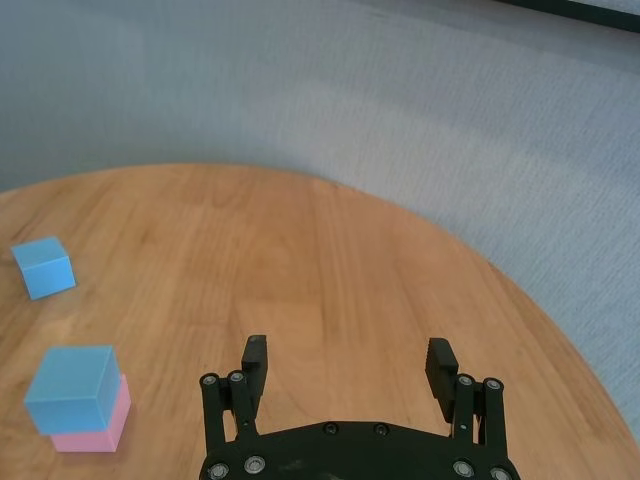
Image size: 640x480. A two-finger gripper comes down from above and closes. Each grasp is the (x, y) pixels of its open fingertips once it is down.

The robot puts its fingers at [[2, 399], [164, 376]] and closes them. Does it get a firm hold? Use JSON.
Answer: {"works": true}

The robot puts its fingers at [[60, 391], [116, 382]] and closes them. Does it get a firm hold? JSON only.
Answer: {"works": false, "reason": "too_narrow"}

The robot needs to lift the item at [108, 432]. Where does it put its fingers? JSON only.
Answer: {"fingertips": [[24, 475], [121, 352]]}

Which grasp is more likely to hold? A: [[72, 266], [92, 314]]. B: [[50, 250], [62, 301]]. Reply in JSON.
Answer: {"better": "B", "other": "finger_hits_object"}

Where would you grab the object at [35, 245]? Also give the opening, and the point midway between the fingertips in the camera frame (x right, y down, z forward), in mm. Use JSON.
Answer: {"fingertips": [[5, 288], [84, 265]], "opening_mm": 52, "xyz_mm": [-211, 26, 302]}

